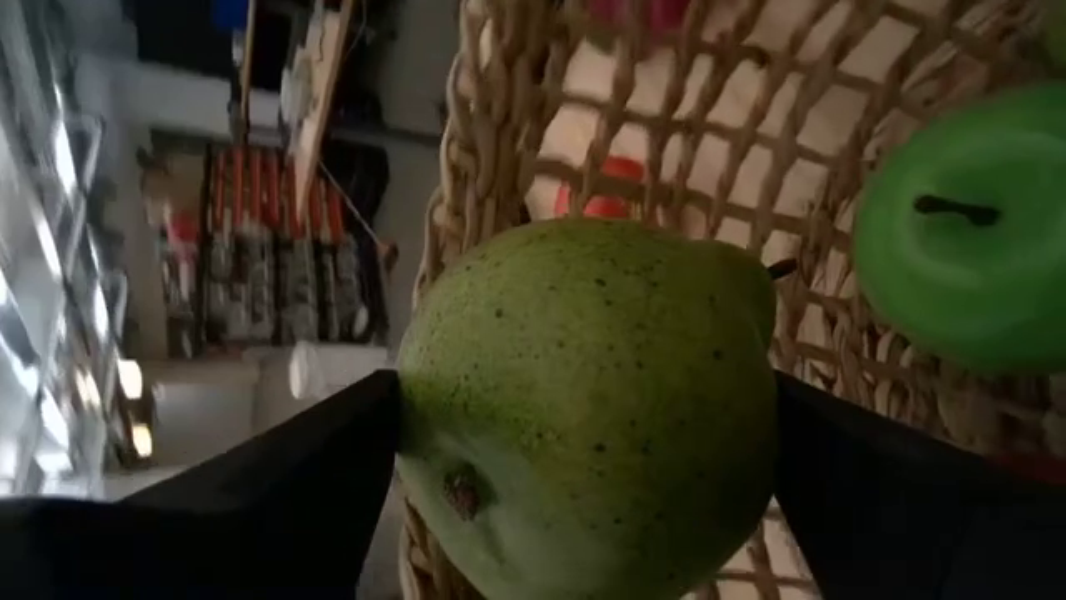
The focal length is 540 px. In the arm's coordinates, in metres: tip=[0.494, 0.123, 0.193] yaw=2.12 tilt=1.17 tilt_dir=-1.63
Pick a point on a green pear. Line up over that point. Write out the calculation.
Green pear: at (583, 392)
Going straight down, the gripper lands at: (586, 399)
Error right in the image ≈ 0.028 m
Error up in the image ≈ -0.001 m
Image right, in the arm's axes = (cos(yaw), sin(yaw)) = (cos(2.12), sin(2.12)) = (-0.522, 0.853)
Image up, in the arm's axes = (-sin(yaw), cos(yaw)) = (-0.853, -0.522)
Move = error right · image right + error up · image up = 0.028 · (-0.522, 0.853) + (-0.001) · (-0.853, -0.522) = (-0.014, 0.024) m
Goal = tip + move = (0.494, 0.123) + (-0.014, 0.024) = (0.480, 0.147) m
Length of the move = √((-0.014)² + 0.024²) = 0.028 m
Lined up before the move (within 0.02 m)? 0.028 ≥ 0.02, so no
